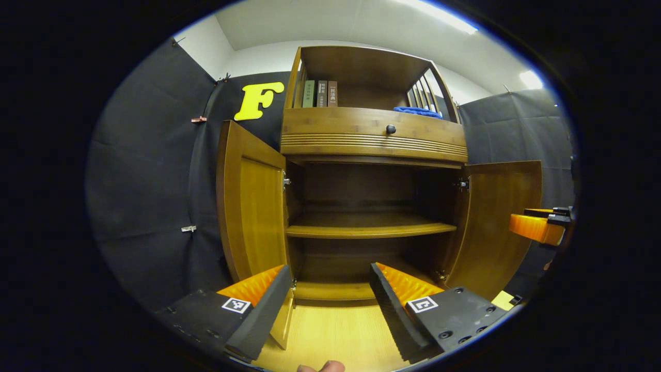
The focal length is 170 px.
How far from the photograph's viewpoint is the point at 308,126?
41.0 cm

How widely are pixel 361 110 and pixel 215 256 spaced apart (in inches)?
46.63

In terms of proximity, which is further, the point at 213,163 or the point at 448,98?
the point at 213,163

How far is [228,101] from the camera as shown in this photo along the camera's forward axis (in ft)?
2.58

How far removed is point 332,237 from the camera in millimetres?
418

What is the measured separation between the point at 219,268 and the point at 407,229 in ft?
3.78

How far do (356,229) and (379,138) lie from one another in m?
0.30

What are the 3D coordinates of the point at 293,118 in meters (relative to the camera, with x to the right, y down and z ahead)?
(-0.100, -0.219, 0.410)

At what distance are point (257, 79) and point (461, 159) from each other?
1240mm

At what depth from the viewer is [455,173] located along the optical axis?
1.428ft

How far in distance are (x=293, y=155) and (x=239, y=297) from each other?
388 millimetres

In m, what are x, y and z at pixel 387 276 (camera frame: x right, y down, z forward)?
(0.047, 0.081, 0.111)

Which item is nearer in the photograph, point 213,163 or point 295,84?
point 295,84

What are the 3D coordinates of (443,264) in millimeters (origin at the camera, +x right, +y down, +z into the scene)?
(425, 322, 445)

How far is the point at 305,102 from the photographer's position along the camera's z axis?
61.9 centimetres

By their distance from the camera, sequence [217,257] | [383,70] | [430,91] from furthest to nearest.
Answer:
[217,257], [383,70], [430,91]

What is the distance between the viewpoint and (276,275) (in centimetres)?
11.7

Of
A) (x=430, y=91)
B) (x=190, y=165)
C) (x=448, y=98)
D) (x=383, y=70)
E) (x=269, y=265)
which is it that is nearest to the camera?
(x=269, y=265)

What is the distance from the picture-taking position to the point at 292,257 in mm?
490

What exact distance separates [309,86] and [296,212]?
640 millimetres

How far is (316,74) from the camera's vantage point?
662 mm

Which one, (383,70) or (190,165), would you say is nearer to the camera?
(383,70)

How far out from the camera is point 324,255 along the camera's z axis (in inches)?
31.35
